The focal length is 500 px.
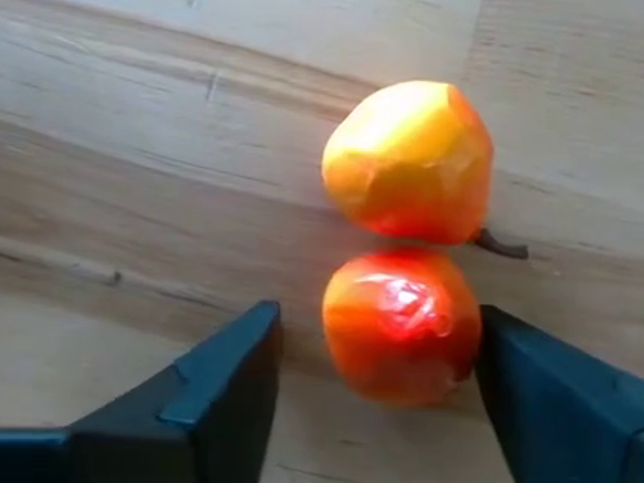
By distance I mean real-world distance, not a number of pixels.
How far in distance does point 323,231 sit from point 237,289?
21 mm

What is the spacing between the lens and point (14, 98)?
9.9cm

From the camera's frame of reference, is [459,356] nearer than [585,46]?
Yes

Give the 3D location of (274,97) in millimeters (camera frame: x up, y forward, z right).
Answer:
(30, 104, -10)

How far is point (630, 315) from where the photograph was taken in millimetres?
108

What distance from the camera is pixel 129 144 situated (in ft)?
0.33

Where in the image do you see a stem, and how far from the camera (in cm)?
(500,246), 10.6 cm

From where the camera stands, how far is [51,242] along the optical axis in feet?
0.33

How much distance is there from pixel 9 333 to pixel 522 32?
0.409ft

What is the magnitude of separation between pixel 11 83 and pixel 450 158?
8.8 cm

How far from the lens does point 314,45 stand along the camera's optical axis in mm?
105

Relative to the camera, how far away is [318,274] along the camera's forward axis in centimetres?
10.3

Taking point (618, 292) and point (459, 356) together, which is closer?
point (459, 356)

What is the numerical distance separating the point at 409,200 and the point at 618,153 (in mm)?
63

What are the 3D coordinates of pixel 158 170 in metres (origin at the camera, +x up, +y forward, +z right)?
(0.014, 0.101, -0.033)

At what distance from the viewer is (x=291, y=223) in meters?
0.10

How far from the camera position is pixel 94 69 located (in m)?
0.10

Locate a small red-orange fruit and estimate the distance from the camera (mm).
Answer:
[401, 326], 78 mm

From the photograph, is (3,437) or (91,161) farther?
(91,161)
